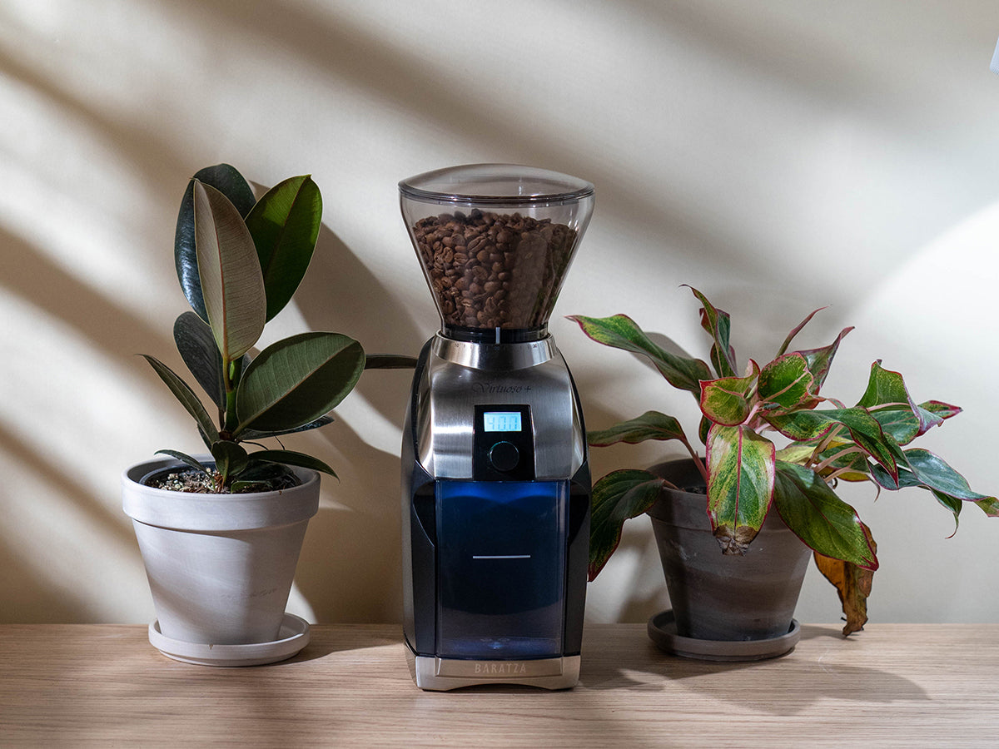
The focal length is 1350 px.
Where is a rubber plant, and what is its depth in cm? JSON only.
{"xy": [233, 319], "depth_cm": 89.7}
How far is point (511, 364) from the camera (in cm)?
90.9
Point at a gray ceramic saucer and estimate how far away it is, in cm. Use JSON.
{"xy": [718, 646], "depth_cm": 96.8}
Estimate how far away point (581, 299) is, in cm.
105.4
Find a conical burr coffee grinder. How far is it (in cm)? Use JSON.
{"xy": [494, 435], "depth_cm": 88.5}
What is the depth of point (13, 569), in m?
1.066
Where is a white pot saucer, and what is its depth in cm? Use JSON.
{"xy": [235, 653], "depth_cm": 94.9}
